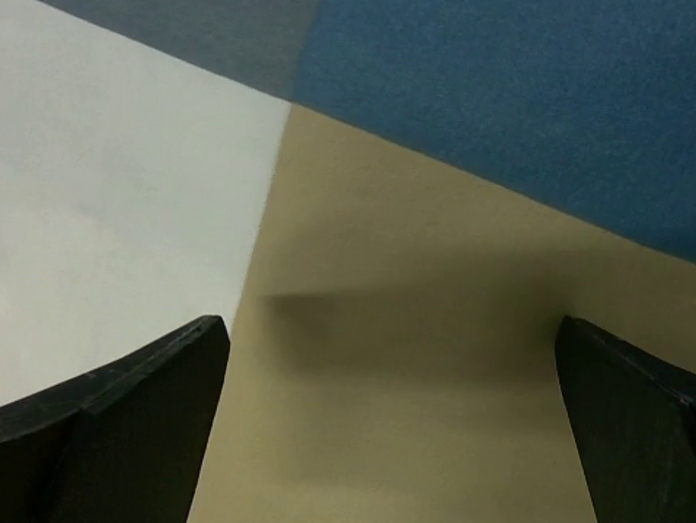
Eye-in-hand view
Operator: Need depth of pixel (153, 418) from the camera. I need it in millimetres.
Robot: 109 mm
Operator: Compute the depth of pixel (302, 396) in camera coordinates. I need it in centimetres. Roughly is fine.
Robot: 18 cm
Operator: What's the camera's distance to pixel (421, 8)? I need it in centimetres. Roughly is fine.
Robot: 14 cm
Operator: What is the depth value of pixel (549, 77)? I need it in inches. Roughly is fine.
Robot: 5 in
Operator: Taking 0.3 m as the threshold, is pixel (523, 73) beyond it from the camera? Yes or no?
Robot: no
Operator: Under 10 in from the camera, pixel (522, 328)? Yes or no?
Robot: yes
